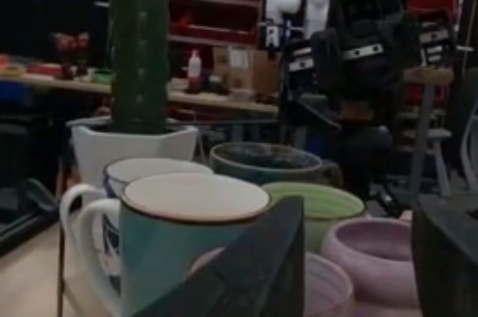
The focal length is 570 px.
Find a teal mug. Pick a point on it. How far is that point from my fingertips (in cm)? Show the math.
Where the fingertips would meet: pixel (367, 226), depth ~ 11.0 cm
Teal mug: pixel (189, 209), depth ~ 32.6 cm
Forward = object depth - fingertip depth = 32.6 - 11.0 = 21.6 cm
Right of the fingertips ~ -8.2 cm
Down from the fingertips ~ 2.8 cm
Straight-line distance = sqrt(forward**2 + right**2 + down**2) = sqrt(21.6**2 + (-8.2)**2 + 2.8**2) = 23.3 cm
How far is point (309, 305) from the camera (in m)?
0.318
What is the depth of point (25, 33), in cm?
358.0
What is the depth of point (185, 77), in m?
3.127
